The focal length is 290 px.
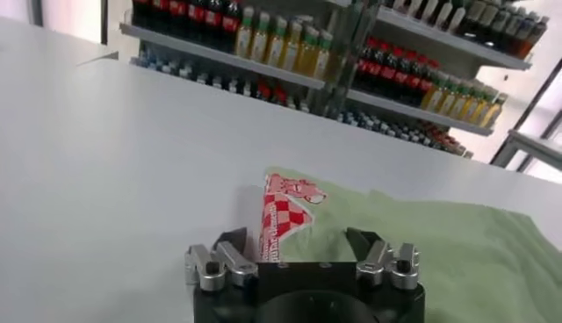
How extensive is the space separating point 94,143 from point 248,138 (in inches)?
7.27

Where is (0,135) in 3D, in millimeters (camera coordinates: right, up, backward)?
(-251, 27, -257)

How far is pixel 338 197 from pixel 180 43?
44.61 inches

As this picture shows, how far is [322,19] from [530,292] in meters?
1.537

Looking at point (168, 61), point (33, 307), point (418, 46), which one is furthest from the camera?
point (418, 46)

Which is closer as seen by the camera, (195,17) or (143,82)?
(143,82)

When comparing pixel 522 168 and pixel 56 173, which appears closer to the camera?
pixel 56 173

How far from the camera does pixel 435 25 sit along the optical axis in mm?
1317

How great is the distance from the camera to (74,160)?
0.855ft

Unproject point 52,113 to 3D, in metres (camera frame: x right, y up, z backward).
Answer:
(-0.246, 0.056, -0.308)

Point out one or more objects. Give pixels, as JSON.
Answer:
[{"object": "green cloth", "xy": [430, 241]}]

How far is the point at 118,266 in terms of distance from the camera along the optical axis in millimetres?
190

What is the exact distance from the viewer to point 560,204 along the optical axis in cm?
58.1

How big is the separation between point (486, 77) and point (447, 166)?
5.141 feet

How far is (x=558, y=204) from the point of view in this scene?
1.873 feet

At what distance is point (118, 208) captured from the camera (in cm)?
23.1

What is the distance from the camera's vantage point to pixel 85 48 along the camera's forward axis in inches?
20.10
